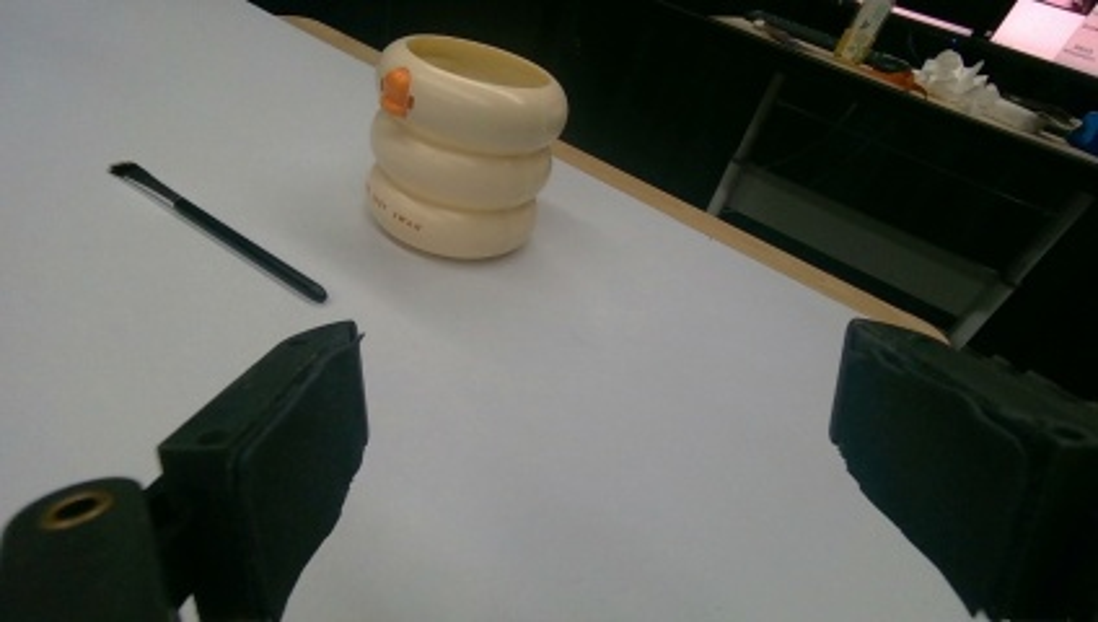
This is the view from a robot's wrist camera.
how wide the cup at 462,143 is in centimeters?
9.7 centimetres
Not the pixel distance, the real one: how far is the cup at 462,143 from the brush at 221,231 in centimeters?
12.9 centimetres
